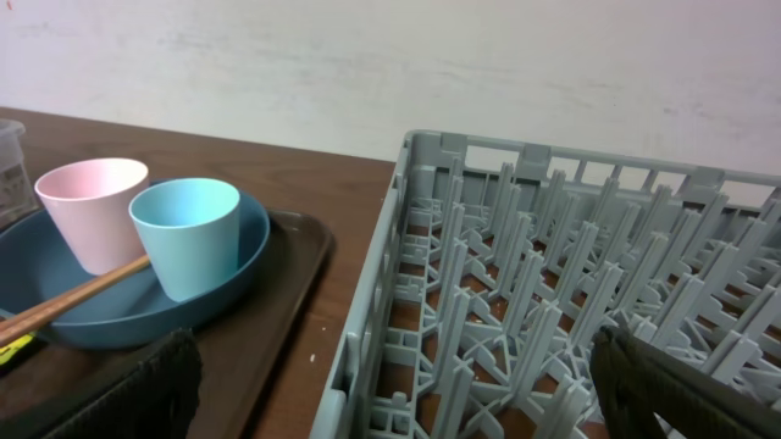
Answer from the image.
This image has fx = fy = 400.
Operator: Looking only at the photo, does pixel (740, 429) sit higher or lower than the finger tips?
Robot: Pixel (740, 429) is lower in the photo.
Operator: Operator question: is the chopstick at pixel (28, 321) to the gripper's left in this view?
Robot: Yes
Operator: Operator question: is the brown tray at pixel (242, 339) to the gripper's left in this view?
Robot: Yes
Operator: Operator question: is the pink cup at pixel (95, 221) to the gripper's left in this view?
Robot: Yes
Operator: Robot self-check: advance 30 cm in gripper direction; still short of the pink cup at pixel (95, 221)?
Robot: No
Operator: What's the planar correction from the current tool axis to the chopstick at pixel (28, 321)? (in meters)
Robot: Go 0.206 m left and 0.077 m down.
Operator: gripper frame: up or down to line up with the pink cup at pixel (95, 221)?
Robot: Shift down.
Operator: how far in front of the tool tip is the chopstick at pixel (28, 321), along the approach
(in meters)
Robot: About 0.107 m, forward only.
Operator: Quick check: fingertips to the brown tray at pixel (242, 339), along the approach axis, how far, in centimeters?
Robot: 16.3 cm from the fingertips.
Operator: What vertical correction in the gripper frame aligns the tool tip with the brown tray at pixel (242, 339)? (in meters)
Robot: The gripper should go 0.139 m down.
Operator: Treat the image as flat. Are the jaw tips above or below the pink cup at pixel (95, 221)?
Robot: In the image, the jaw tips are below the pink cup at pixel (95, 221).
